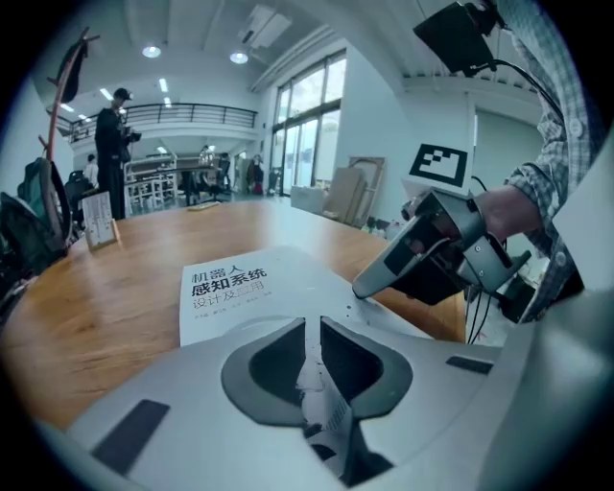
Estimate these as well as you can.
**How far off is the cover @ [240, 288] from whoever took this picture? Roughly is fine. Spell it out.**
sixteen centimetres

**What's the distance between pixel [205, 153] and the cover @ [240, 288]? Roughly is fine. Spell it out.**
one hundred eighty-five centimetres

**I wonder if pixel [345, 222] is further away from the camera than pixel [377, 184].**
yes

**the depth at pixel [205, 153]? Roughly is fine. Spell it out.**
one hundred twenty-two centimetres

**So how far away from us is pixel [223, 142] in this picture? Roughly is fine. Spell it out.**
four hundred twenty-one centimetres

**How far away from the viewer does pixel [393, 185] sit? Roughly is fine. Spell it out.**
two hundred seven centimetres

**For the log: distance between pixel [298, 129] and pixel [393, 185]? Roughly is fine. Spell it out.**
three hundred twenty-eight centimetres

